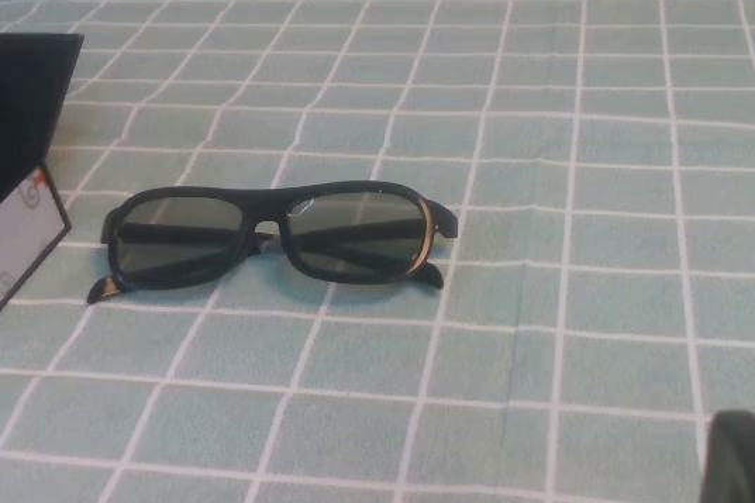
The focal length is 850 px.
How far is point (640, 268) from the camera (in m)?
0.363
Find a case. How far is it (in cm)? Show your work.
Location: (27, 133)
Opposite edges: (42, 33), (42, 262)
Apparent size = 262 - 33 = 229 px
Actual size ≈ 10.3 cm
Distance = focal length * actual size / apparent size = 850 * 10.3 / 229 = 38.2 cm
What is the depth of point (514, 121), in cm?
46.1
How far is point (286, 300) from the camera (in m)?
0.360
